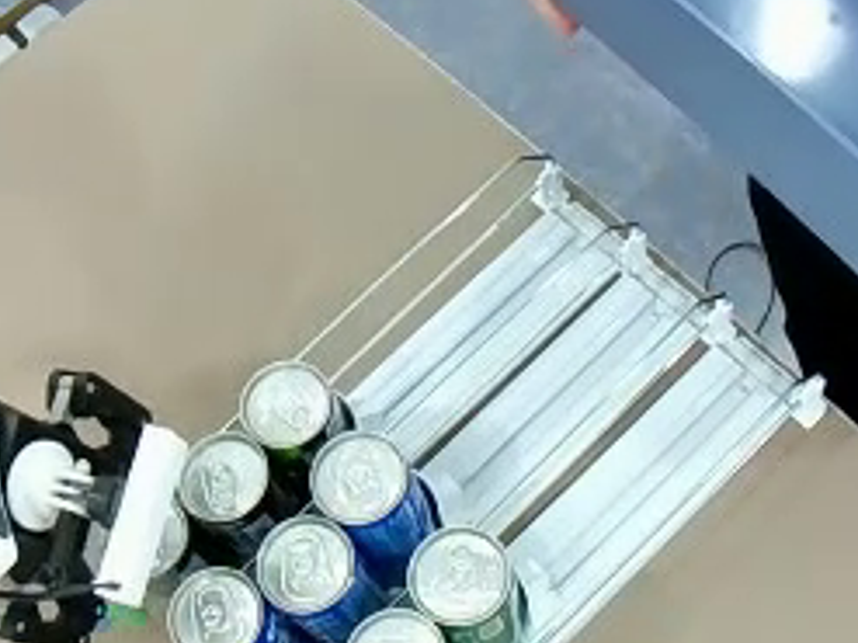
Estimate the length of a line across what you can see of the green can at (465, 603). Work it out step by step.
Physical size ≈ 4.6 cm
Edges: (437, 624), (513, 569)
Size in the image = √((513 − 437)² + (624 − 569)²) = 94 px
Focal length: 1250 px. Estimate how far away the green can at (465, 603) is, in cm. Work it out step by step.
Distance = focal length × physical size ÷ size in the image = 1250 × 4.6 ÷ 94 = 61.2 cm
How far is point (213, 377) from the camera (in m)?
0.839
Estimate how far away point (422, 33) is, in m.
1.996
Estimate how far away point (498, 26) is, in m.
1.984
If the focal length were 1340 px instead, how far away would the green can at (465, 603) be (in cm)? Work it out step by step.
Distance = focal length × physical size ÷ size in the image = 1340 × 4.6 ÷ 94 = 65.6 cm
